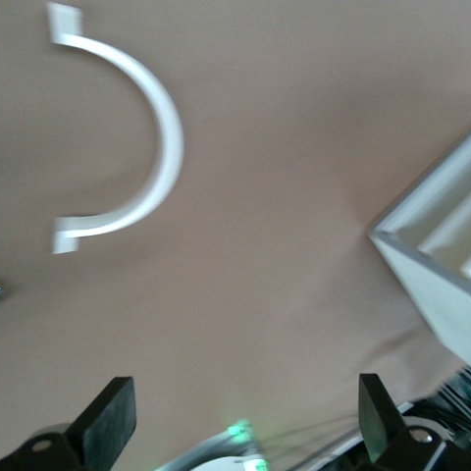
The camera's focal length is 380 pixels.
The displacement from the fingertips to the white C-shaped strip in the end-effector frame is 14.0 cm to the left, 20.6 cm up and 12.8 cm forward.
